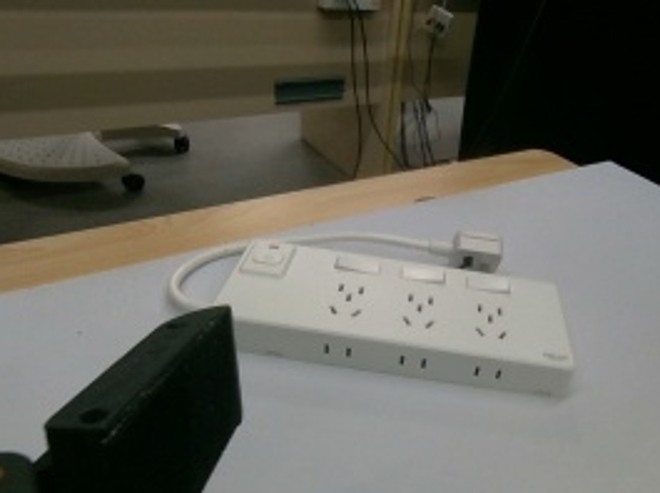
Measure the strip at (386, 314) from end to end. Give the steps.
True span ≈ 21.0 cm
Edge pixels: (223, 290), (568, 342)
Span in the image = √((568 - 223)² + (342 - 290)²) = 349 px
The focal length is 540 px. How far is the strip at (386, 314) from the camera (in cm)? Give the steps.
Depth = focal length × true span / span in the image = 540 × 21.0 / 349 = 32.5 cm
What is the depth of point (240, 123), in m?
2.32
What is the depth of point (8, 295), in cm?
33.7
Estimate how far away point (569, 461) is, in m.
0.28
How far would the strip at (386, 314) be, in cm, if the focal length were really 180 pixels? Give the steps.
Depth = focal length × true span / span in the image = 180 × 21.0 / 349 = 10.8 cm
